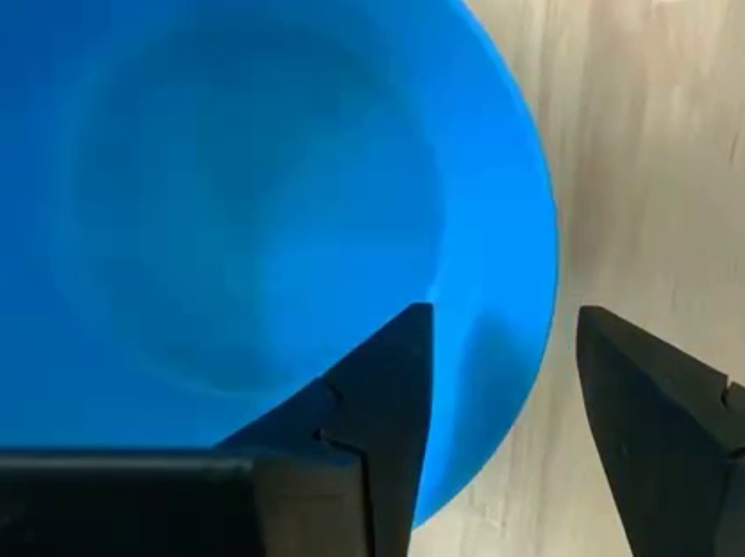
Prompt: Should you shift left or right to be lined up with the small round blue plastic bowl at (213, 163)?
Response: Left.

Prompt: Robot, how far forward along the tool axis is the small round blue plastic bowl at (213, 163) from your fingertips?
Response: 3.3 cm.

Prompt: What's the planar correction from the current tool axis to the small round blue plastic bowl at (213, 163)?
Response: Left by 6.6 cm, then up by 2.7 cm.

